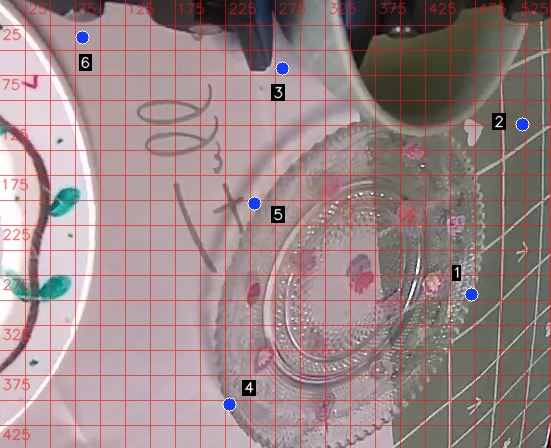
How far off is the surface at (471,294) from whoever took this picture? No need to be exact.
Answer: 295 mm
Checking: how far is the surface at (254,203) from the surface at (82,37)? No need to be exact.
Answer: 82 mm
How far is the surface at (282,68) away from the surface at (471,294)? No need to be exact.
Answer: 174 mm
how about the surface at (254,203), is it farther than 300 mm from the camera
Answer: No
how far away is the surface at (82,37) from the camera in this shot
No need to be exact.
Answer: 146 mm
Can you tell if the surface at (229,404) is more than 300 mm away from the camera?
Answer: No
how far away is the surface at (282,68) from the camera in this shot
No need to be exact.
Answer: 189 mm
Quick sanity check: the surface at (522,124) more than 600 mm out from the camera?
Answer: No
